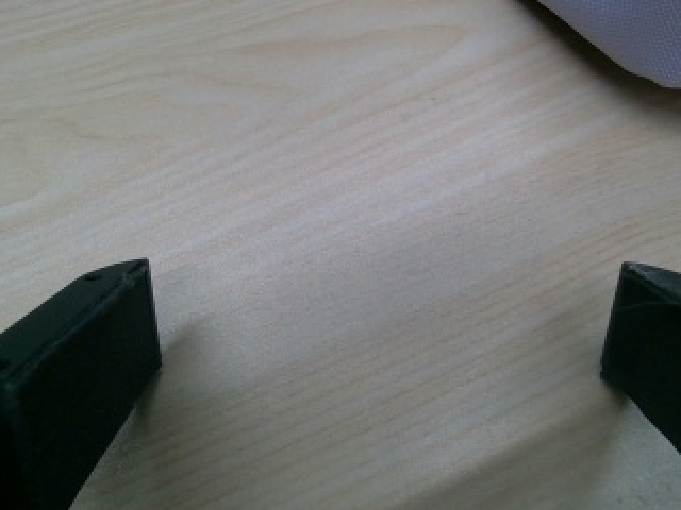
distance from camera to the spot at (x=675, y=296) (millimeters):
69
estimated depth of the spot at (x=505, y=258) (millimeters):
112
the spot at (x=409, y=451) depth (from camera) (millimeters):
93
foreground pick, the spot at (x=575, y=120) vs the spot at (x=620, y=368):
spot at (x=620, y=368)
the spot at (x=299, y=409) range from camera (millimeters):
97
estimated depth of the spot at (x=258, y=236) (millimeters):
114
